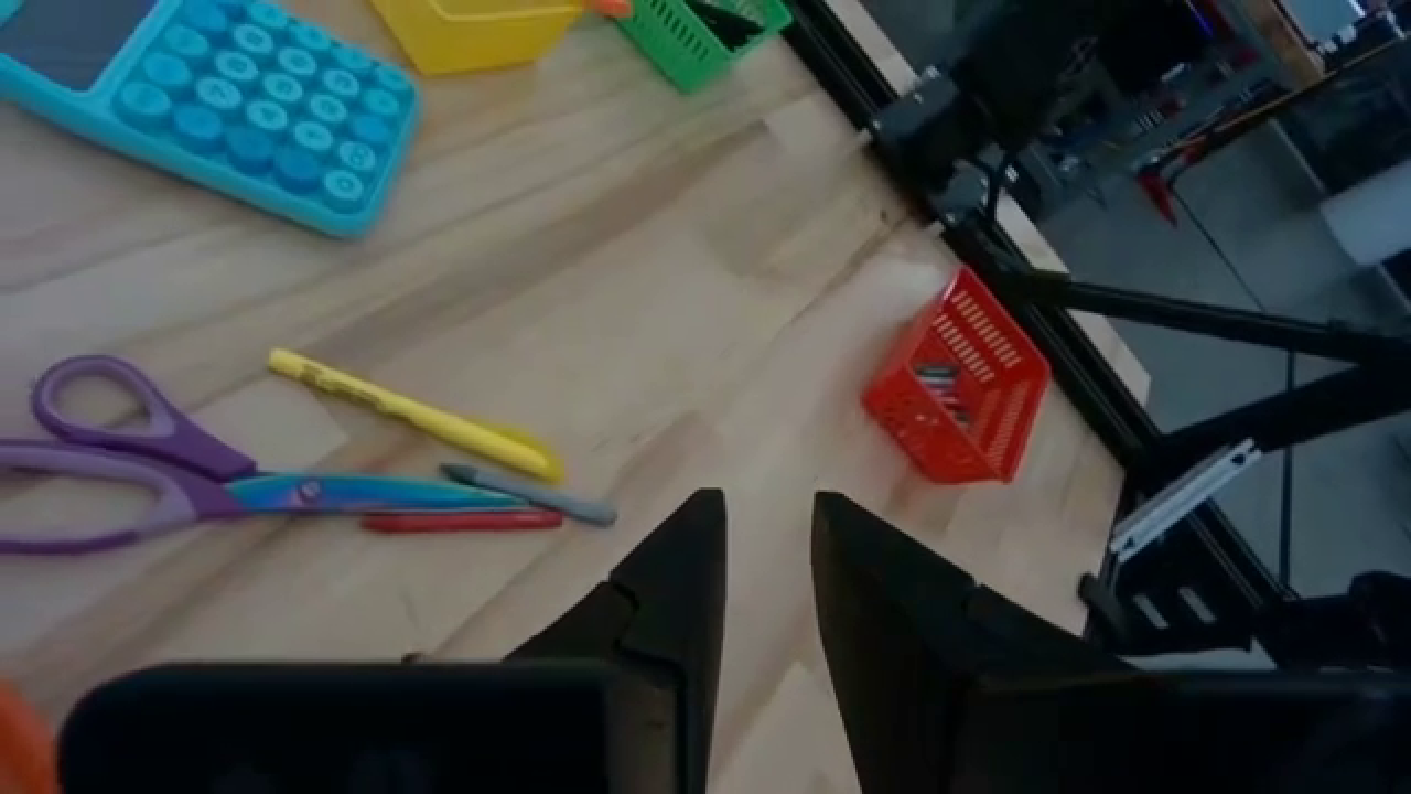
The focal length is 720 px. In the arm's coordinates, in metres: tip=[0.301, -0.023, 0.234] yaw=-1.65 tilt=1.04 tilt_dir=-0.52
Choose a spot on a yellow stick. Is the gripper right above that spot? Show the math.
Yellow stick: at (413, 413)
Where the gripper would land: (375, 708)
Gap right in the image ≈ -0.015 m (as if seen from straight overhead; perspective puts the point's pixel right of the landing spot)
Gap up in the image ≈ 0.122 m
Image right, in the arm's axes = (cos(yaw), sin(yaw)) = (cos(-1.65), sin(-1.65)) = (-0.079, -0.997)
Image up, in the arm's axes = (-sin(yaw), cos(yaw)) = (0.997, -0.079)
Move = gap right · image right + gap up · image up = -0.015 · (-0.079, -0.997) + 0.122 · (0.997, -0.079) = (0.123, 0.005) m
New position = tip + move = (0.301, -0.023) + (0.123, 0.005) = (0.424, -0.018) m
Length of the move = √(0.123² + 0.005²) = 0.123 m
Lined up (within 0.02 m)? 0.123 ≥ 0.02, so no
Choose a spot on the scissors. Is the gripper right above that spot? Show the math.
Scissors: at (153, 459)
Where the gripper would land: (375, 708)
Gap right in the image ≈ -0.099 m
Gap up in the image ≈ 0.076 m
Image right, in the arm's axes = (cos(yaw), sin(yaw)) = (cos(-1.65), sin(-1.65)) = (-0.079, -0.997)
Image up, in the arm's axes = (-sin(yaw), cos(yaw)) = (0.997, -0.079)
Move = gap right · image right + gap up · image up = -0.099 · (-0.079, -0.997) + 0.076 · (0.997, -0.079) = (0.084, 0.093) m
New position = tip + move = (0.301, -0.023) + (0.084, 0.093) = (0.385, 0.070) m
Length of the move = √(0.084² + 0.093²) = 0.125 m
Lined up (within 0.02 m)? 0.125 ≥ 0.02, so no
